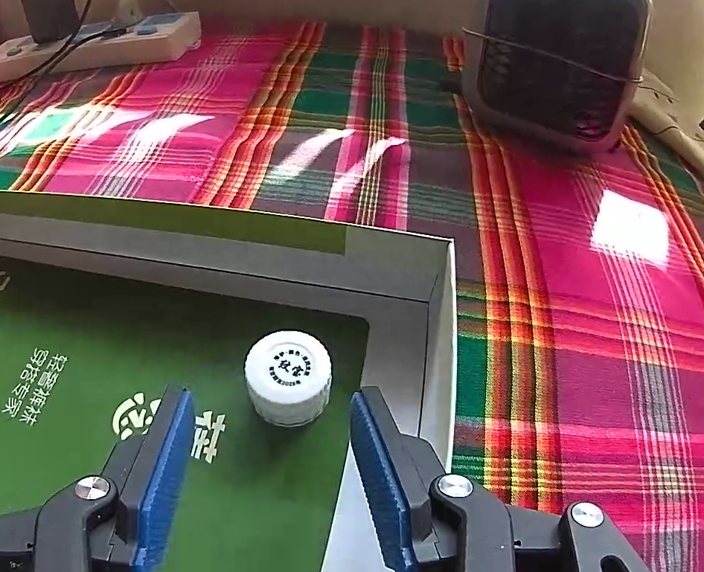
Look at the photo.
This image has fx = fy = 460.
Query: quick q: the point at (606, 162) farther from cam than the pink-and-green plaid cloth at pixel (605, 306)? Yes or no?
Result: Yes.
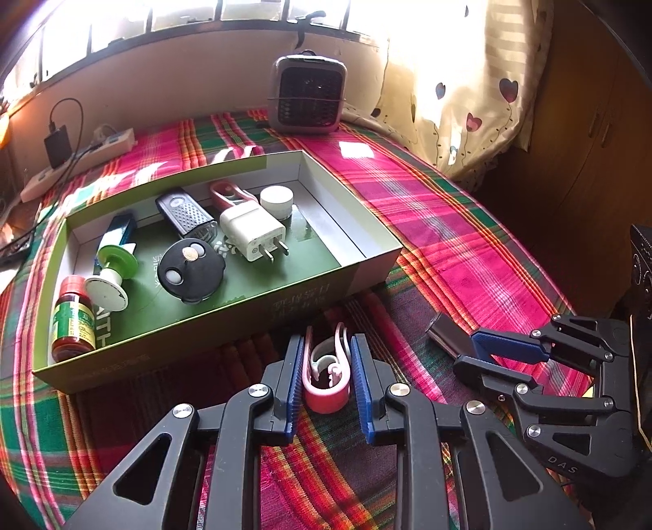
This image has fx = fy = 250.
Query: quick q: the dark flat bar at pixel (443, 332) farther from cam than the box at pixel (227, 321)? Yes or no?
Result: Yes.
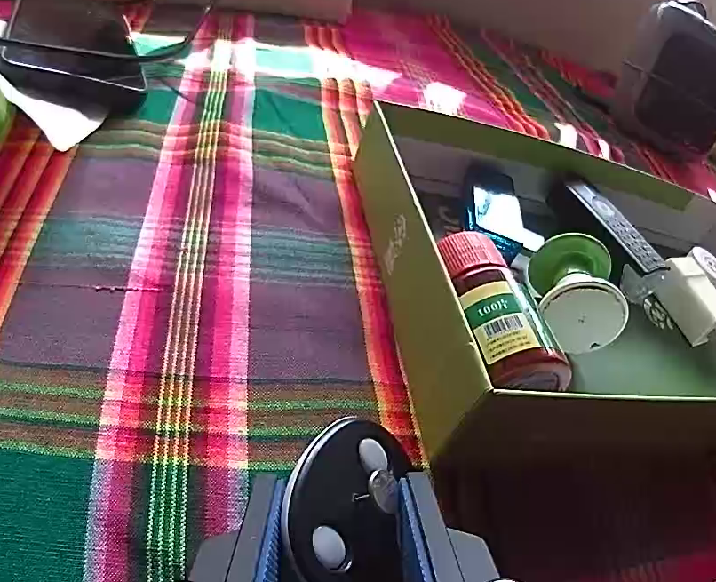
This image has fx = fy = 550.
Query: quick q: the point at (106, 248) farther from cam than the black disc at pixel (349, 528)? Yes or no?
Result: Yes.
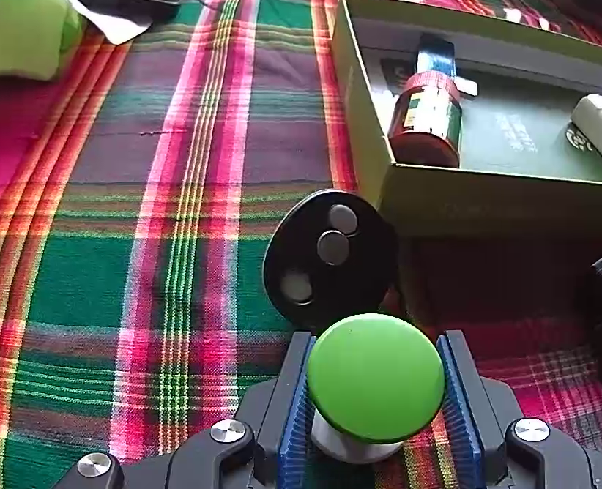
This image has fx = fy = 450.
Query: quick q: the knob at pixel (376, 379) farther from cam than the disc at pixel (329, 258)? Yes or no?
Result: No.
